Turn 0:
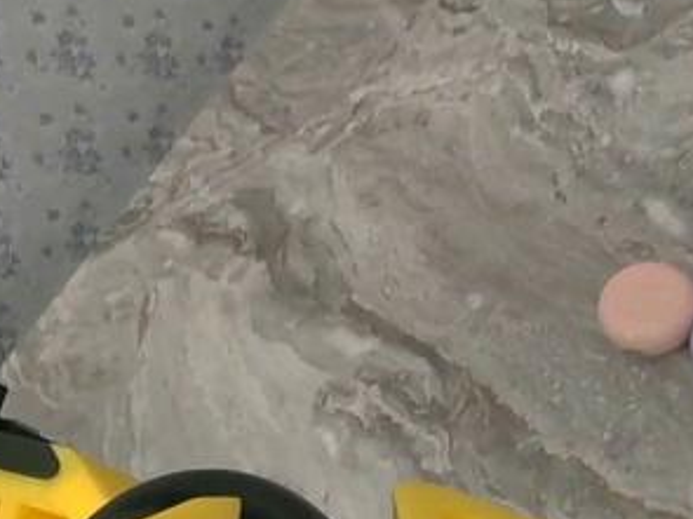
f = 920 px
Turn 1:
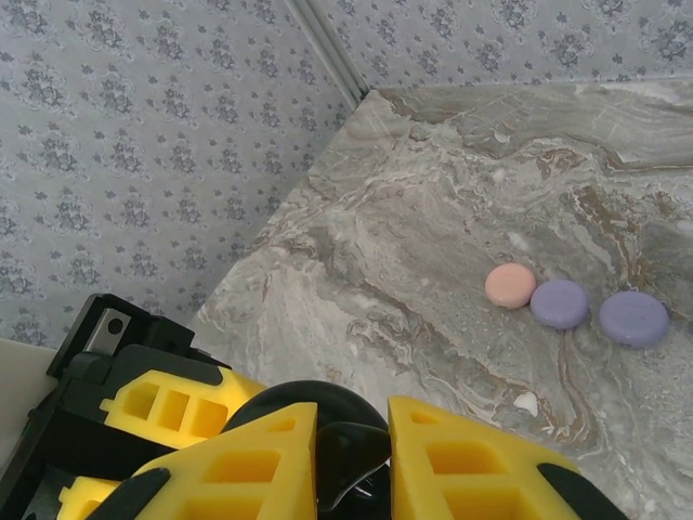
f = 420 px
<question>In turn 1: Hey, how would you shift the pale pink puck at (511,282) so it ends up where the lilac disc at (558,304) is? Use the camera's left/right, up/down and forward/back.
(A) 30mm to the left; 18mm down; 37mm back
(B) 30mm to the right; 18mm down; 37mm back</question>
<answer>(B) 30mm to the right; 18mm down; 37mm back</answer>
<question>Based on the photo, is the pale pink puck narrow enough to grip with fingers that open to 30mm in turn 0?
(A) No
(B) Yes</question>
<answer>(A) No</answer>
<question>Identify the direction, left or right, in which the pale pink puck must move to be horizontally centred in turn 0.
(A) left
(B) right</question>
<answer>(A) left</answer>
